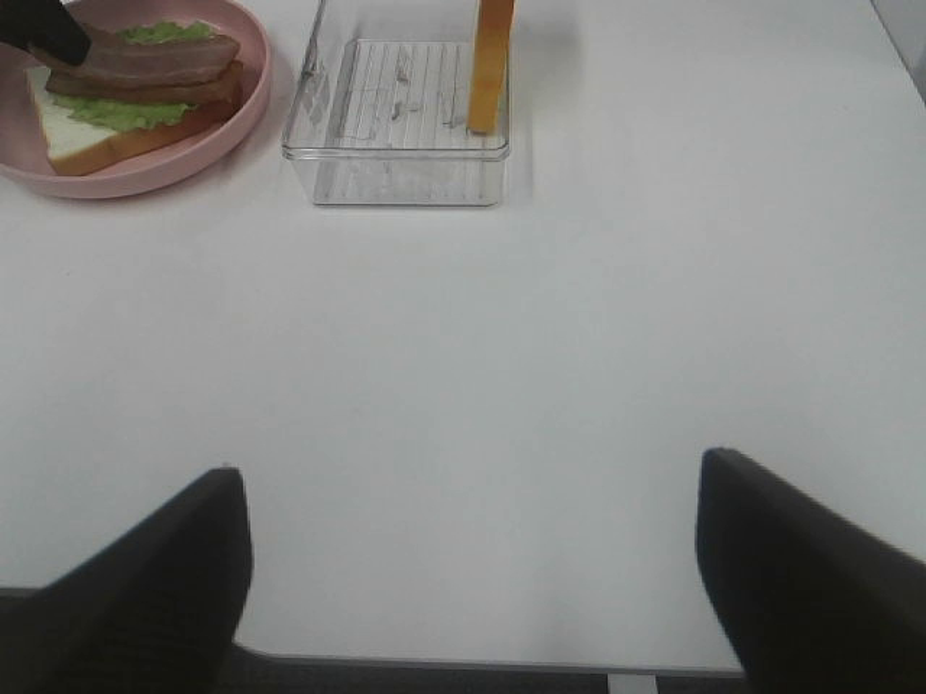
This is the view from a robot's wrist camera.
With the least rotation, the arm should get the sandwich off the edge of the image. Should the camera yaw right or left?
right

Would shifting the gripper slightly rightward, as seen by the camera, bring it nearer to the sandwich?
no

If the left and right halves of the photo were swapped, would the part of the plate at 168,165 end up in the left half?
no

